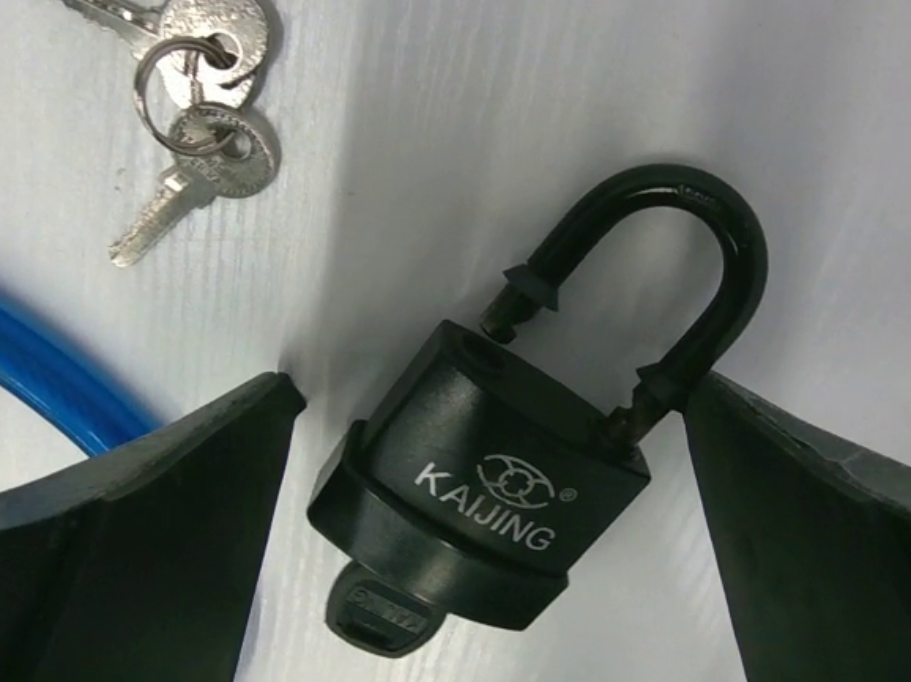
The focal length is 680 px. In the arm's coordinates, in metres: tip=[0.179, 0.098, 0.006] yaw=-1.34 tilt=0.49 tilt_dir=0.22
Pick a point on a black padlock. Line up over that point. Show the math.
Black padlock: pixel (484, 476)
Going straight down, the gripper lands at: (485, 382)
Gap right in the image ≈ 0.000 m
Gap up in the image ≈ -0.006 m
Image right, in the arm's axes = (cos(yaw), sin(yaw)) = (cos(-1.34), sin(-1.34)) = (0.229, -0.973)
Image up, in the arm's axes = (-sin(yaw), cos(yaw)) = (0.973, 0.229)
Move = gap right × image right + gap up × image up = 0.000 × (0.229, -0.973) + (-0.006) × (0.973, 0.229) = (-0.006, -0.001) m
Target = tip + move = (0.179, 0.098) + (-0.006, -0.001) = (0.173, 0.097) m
Length of the move = √((-0.006)² + (-0.001)²) = 0.006 m
Lined up already (within 0.02 m)? 0.006 < 0.02, so yes
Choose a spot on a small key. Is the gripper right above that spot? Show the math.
Small key: pixel (229, 174)
Going straight down, the gripper lands at: (485, 382)
Gap right in the image ≈ -0.050 m
Gap up in the image ≈ 0.047 m
Image right, in the arm's axes = (cos(yaw), sin(yaw)) = (cos(-1.34), sin(-1.34)) = (0.229, -0.973)
Image up, in the arm's axes = (-sin(yaw), cos(yaw)) = (0.973, 0.229)
Move = gap right × image right + gap up × image up = -0.050 × (0.229, -0.973) + 0.047 × (0.973, 0.229) = (0.034, 0.059) m
Target = tip + move = (0.179, 0.098) + (0.034, 0.059) = (0.213, 0.157) m
Length of the move = √(0.034² + 0.059²) = 0.068 m
Lined up (within 0.02 m)? 0.068 ≥ 0.02, so no
